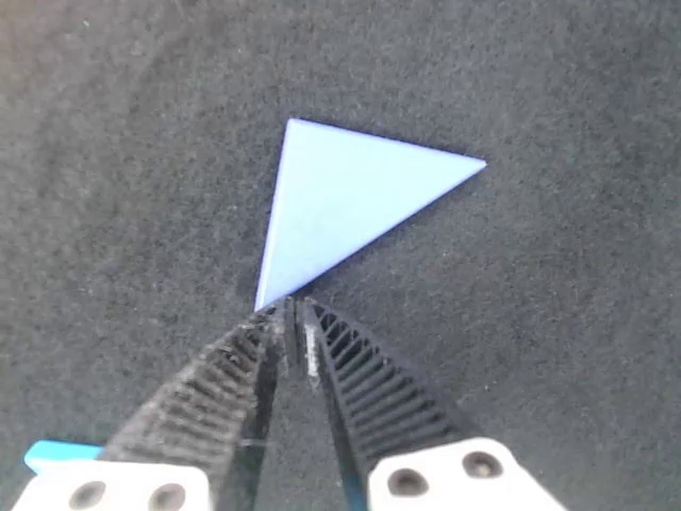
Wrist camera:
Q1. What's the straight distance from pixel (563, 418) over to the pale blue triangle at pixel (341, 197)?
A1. Roughly 101 millimeters

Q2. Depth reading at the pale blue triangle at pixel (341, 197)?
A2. Roughly 116 millimeters

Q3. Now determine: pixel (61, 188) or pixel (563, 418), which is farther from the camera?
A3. Pixel (563, 418)

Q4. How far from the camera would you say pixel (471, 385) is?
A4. Roughly 144 millimeters

